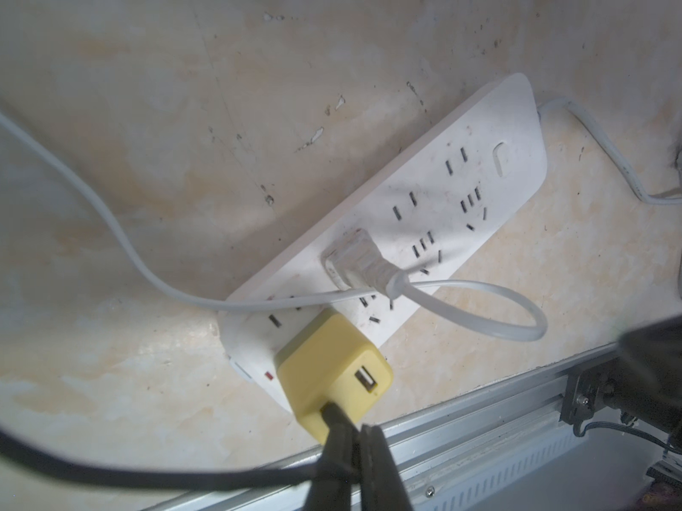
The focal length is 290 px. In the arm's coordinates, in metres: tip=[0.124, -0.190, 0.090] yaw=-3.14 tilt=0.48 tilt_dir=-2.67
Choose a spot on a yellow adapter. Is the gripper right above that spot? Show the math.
Yellow adapter: pixel (335, 368)
Where the gripper would land: (314, 376)
Offset right in the image ≈ 0.008 m
Offset up in the image ≈ 0.003 m
Image right, in the arm's axes = (cos(yaw), sin(yaw)) = (cos(-3.14), sin(-3.14)) = (-1.000, -0.002)
Image up, in the arm's axes = (-sin(yaw), cos(yaw)) = (0.002, -1.000)
Move = offset right × image right + offset up × image up = 0.008 × (-1.000, -0.002) + 0.003 × (0.002, -1.000) = (-0.008, -0.003) m
New position = tip + move = (0.124, -0.190) + (-0.008, -0.003) = (0.116, -0.193) m
Distance to move = √((-0.008)² + (-0.003)²) = 0.009 m
Lined up (within 0.02 m)? 0.009 < 0.02, so yes
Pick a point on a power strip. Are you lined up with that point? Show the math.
Power strip: pixel (480, 176)
Where the gripper would land: (314, 376)
Offset right in the image ≈ 0.120 m
Offset up in the image ≈ 0.077 m
Image right, in the arm's axes = (cos(yaw), sin(yaw)) = (cos(-3.14), sin(-3.14)) = (-1.000, -0.002)
Image up, in the arm's axes = (-sin(yaw), cos(yaw)) = (0.002, -1.000)
Move = offset right × image right + offset up × image up = 0.120 × (-1.000, -0.002) + 0.077 × (0.002, -1.000) = (-0.120, -0.077) m
New position = tip + move = (0.124, -0.190) + (-0.120, -0.077) = (0.004, -0.267) m
Distance to move = √((-0.120)² + (-0.077)²) = 0.143 m
Lined up (within 0.02 m)? 0.143 ≥ 0.02, so no
